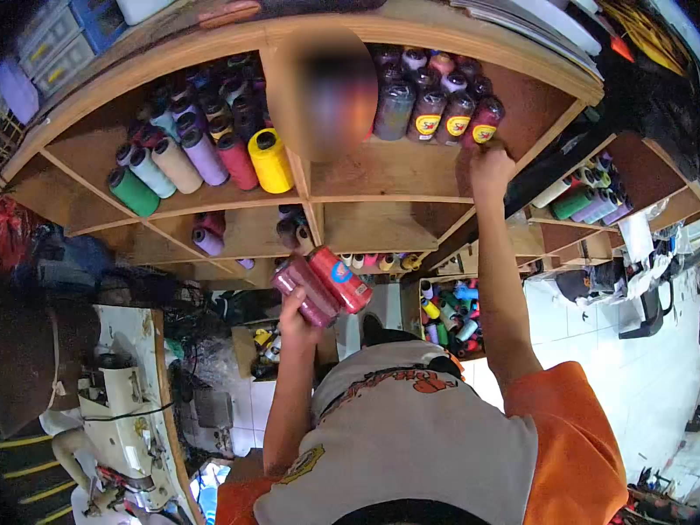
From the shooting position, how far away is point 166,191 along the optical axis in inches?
14.78

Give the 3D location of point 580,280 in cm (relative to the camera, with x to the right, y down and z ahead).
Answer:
(167.3, 12.1, 142.2)

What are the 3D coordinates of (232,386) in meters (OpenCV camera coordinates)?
(-0.567, 0.584, 1.097)

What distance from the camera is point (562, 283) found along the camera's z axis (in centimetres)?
142.4

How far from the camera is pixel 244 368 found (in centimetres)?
99.1

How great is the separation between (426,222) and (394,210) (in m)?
0.099

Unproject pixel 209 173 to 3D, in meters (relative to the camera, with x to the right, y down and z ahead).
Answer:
(-0.228, -0.144, 0.377)

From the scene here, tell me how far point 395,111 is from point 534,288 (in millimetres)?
1511

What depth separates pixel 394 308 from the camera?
1359mm

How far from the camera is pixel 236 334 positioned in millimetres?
1008

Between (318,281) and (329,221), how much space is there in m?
0.420

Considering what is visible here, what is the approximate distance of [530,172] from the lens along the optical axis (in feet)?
1.311

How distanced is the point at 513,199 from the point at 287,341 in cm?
47.5

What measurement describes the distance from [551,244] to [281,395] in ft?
3.993

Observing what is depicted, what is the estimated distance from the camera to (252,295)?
1469 mm

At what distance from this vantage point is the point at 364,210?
739mm

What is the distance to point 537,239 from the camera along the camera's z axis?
0.780 metres

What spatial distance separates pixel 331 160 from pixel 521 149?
0.304 metres
